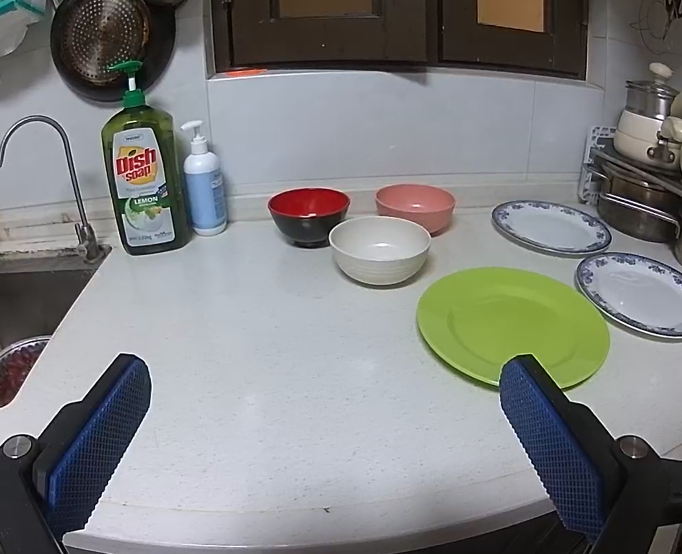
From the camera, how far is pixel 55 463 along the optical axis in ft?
0.207

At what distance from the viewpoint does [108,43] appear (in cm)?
48.6

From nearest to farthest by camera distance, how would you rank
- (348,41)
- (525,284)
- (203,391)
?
(203,391) → (525,284) → (348,41)

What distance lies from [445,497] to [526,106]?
66.3cm

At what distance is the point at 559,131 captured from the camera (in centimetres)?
70.0

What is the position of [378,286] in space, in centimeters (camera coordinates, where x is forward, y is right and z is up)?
(51.7, 4.6, -1.2)

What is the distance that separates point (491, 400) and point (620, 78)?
724 mm

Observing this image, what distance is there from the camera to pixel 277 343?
16.63 inches

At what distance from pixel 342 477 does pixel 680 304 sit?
492 millimetres

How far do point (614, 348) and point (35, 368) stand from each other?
0.623 metres

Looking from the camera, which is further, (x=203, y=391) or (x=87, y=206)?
(x=87, y=206)

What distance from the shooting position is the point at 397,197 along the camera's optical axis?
676mm

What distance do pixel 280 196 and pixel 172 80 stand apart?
0.256 m

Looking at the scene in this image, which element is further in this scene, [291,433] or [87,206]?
[87,206]

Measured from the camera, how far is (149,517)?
0.799 ft

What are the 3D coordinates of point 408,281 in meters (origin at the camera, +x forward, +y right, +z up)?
(0.522, 0.084, -0.006)

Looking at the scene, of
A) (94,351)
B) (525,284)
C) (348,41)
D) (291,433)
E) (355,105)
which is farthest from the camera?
(355,105)

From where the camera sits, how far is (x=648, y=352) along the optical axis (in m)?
0.373

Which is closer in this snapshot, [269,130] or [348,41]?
[348,41]

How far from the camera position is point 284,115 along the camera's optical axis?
0.629 metres

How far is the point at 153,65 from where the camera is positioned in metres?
0.540

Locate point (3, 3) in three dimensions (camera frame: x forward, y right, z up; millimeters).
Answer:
(354, -476, 371)

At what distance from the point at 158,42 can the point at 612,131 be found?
839mm
